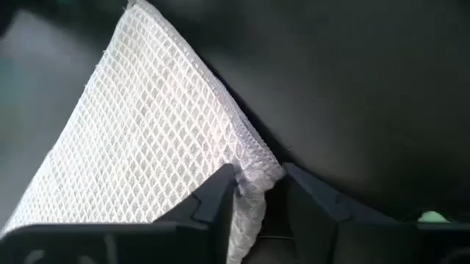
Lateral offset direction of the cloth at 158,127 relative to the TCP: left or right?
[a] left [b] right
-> a
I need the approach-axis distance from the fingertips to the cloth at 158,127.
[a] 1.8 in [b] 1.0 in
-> a
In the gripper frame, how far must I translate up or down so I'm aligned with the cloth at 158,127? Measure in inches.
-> Up: 0.3 in
